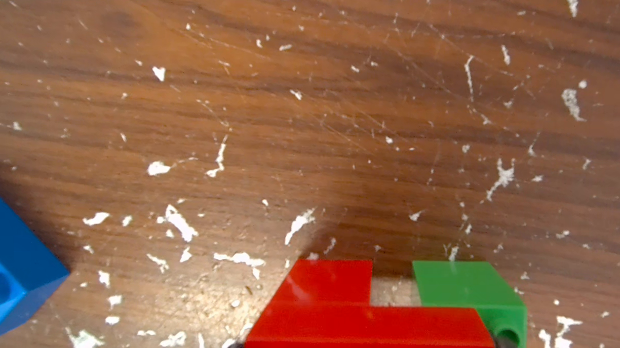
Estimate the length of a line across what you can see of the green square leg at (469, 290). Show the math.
True size ≈ 4.3 cm
Edge pixels: (412, 264), (527, 317)
Size in the image = sqrt((527 - 412)^2 + (317 - 264)^2) = 127 px
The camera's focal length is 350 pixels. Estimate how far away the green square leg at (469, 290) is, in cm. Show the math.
Distance from the camera = focal length * true size / size in the image = 350 * 4.3 / 127 = 11.9 cm
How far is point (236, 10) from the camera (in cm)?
13.8
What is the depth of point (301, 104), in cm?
14.0
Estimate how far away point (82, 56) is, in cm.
14.3
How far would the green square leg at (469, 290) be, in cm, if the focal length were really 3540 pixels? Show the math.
Distance from the camera = focal length * true size / size in the image = 3540 * 4.3 / 127 = 119.9 cm
